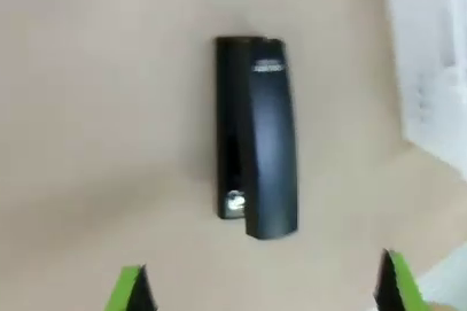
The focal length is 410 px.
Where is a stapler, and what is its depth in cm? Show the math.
Position in the image: (256, 137)
Endpoints: (254, 36), (258, 238)
Size in the image = √((258 - 254)² + (238 - 36)²) = 202 px
Actual size ≈ 11.5 cm
Depth = focal length × actual size / size in the image = 410 × 11.5 / 202 = 23.3 cm
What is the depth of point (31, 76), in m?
0.204
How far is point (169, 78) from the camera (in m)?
0.239
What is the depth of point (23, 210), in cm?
22.3
